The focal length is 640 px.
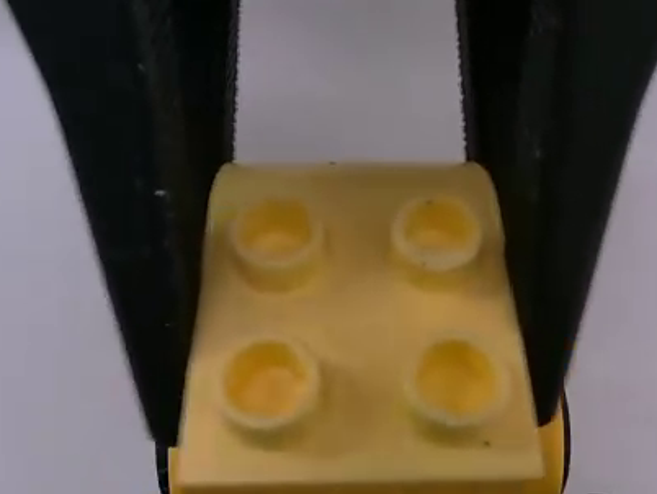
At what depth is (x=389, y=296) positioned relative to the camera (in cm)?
7.1

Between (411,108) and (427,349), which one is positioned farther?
(411,108)

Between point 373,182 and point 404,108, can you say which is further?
point 404,108

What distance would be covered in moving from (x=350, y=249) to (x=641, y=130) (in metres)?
0.126

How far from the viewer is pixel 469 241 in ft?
0.237

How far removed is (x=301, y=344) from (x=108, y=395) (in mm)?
70

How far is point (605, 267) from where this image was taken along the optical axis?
13.8 cm

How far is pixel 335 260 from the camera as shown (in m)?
0.074

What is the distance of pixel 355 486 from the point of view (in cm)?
6.2

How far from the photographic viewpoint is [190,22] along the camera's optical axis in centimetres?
8.7

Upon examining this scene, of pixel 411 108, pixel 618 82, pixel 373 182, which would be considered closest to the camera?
pixel 618 82

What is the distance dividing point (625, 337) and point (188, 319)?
0.097 m

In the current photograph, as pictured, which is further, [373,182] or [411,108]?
[411,108]

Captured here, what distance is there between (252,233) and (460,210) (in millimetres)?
24

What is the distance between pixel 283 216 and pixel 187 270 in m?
0.016

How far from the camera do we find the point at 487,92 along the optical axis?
86mm

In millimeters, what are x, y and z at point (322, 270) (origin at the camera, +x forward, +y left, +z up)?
(73, 1, -3)

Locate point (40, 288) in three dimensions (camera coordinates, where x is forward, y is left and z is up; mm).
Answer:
(137, 60, -9)

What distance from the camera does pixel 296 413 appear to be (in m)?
0.062

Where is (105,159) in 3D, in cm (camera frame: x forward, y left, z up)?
(5.8, 1.9, 0.7)

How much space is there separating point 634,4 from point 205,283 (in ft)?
0.161

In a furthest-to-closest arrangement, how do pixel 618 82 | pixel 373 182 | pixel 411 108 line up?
pixel 411 108 → pixel 373 182 → pixel 618 82

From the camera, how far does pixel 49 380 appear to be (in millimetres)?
123
